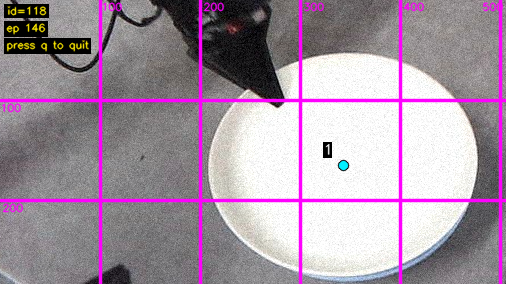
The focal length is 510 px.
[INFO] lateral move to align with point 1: right: 0.022 meters
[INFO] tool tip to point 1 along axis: 0.300 meters
